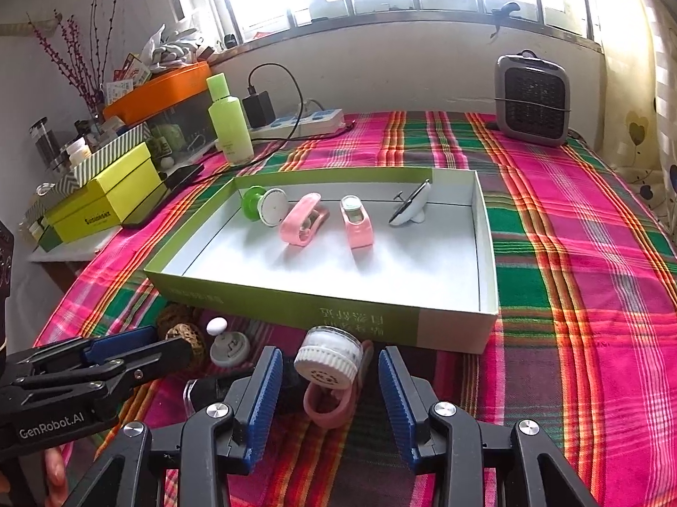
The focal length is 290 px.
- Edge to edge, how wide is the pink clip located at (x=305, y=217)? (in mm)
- Roughly 27 mm.
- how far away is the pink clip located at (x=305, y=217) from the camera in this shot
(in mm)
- Roughly 221 mm.
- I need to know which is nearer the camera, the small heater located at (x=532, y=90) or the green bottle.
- The small heater.
